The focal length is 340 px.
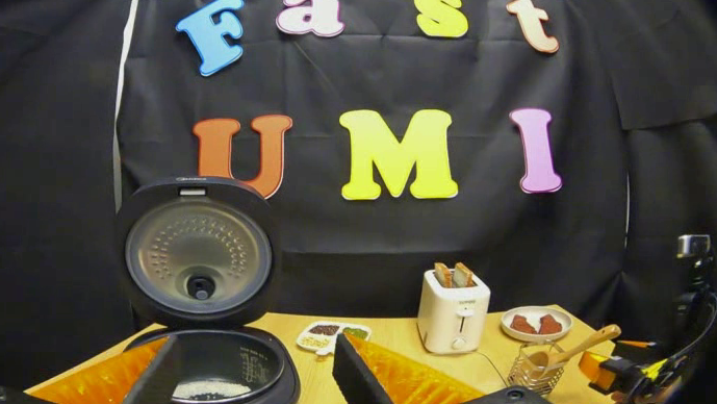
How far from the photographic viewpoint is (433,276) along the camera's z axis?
0.732 m

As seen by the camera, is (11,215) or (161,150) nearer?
(11,215)

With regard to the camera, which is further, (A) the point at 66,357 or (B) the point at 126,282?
(A) the point at 66,357

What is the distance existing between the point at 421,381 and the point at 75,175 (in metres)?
1.060

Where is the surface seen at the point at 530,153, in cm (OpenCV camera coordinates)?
(52.9, -15.6, 90.0)

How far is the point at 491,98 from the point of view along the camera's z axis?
918 mm

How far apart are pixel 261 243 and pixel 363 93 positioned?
2.224 ft

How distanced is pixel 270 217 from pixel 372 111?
0.638 m

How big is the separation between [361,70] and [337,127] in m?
0.213

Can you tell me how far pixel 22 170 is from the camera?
53.6 cm

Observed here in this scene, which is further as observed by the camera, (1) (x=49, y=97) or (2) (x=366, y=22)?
(2) (x=366, y=22)

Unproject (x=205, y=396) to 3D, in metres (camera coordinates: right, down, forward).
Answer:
(-0.190, 0.313, 0.353)

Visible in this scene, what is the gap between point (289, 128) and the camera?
3.011 feet

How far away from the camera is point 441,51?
909mm

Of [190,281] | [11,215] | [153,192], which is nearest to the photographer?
[153,192]

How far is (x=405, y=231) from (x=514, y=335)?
44.7 cm

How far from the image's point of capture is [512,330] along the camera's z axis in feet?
2.189

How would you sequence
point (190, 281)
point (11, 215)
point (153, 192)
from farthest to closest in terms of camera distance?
point (11, 215) > point (190, 281) > point (153, 192)

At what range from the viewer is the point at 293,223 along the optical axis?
917mm

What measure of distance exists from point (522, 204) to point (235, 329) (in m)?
0.847

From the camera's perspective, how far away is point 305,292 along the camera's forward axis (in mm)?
916

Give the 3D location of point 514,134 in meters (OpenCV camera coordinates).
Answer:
(0.482, -0.217, 0.905)

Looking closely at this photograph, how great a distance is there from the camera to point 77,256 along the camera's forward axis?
28.26 inches
